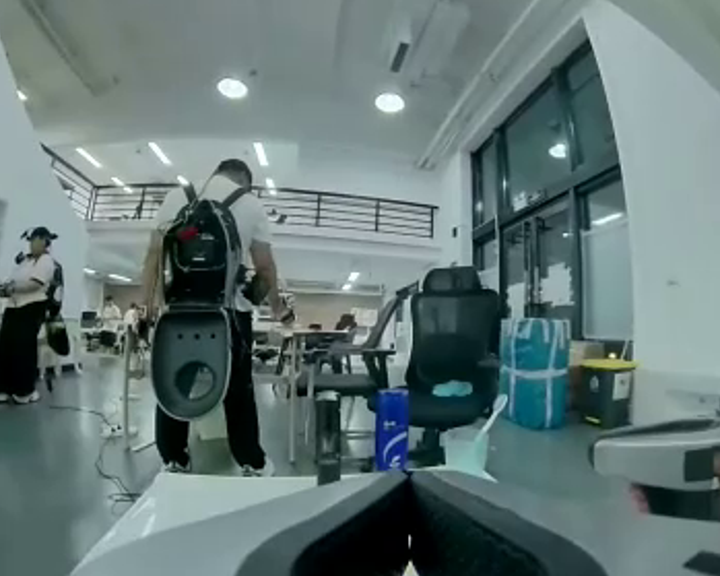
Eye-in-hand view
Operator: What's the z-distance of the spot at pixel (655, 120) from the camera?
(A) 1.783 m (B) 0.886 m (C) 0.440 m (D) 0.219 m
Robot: A
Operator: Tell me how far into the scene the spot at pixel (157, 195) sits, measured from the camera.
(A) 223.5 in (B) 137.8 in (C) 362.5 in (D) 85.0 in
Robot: A
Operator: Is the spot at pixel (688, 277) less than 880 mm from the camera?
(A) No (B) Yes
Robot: A
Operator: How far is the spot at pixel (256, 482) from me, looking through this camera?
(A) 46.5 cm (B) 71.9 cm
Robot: A
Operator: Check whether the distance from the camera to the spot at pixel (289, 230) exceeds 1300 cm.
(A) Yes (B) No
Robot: B
